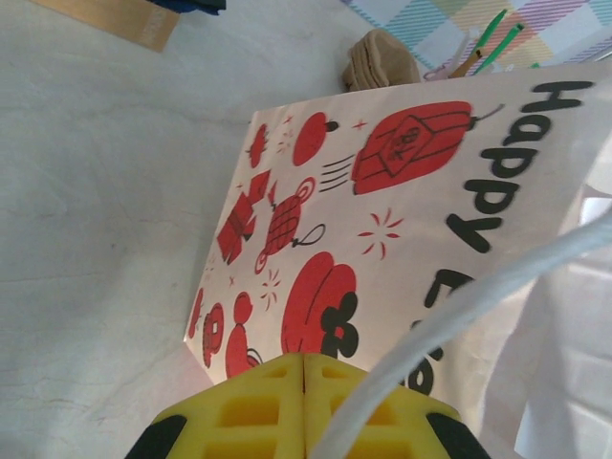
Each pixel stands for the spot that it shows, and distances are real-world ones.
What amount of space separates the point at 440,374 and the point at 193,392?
0.869 feet

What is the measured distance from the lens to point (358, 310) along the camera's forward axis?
0.460ft

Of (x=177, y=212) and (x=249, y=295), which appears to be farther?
(x=177, y=212)

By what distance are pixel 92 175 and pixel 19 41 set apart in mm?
124

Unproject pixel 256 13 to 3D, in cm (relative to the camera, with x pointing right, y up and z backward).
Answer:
(-5.9, 29.1, -50.0)

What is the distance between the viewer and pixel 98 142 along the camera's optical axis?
1.068ft

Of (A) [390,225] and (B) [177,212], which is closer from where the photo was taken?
(A) [390,225]

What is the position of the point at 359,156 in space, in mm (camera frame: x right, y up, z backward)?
(26, 34, -170)

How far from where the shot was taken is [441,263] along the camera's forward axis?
0.393 ft

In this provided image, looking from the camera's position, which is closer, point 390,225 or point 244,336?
point 390,225

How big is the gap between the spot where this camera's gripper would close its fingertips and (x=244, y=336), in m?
0.123

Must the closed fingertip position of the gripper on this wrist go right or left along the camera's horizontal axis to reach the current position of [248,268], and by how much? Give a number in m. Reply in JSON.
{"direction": "left", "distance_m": 0.032}

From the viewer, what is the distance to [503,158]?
0.397 feet

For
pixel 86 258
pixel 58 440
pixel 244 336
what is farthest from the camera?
pixel 86 258

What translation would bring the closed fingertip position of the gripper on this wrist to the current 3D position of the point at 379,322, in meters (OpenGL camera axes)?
(0.027, 0.003, -0.038)

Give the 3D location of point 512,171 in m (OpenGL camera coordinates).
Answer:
(0.066, 0.019, -0.117)

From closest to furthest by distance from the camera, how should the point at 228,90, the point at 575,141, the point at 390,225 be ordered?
1. the point at 575,141
2. the point at 390,225
3. the point at 228,90

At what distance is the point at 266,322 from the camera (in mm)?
189

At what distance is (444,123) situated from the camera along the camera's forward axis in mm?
142

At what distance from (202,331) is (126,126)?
0.670 feet

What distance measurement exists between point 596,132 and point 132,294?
0.311 metres

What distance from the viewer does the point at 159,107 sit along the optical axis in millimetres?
371

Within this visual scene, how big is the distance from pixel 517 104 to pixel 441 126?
0.026 metres

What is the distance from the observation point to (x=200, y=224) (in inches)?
14.31

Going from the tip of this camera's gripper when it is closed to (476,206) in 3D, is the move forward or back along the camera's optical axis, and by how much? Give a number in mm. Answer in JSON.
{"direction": "forward", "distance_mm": 28}

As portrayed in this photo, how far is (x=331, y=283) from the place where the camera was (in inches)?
6.17

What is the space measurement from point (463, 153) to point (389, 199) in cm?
3.1
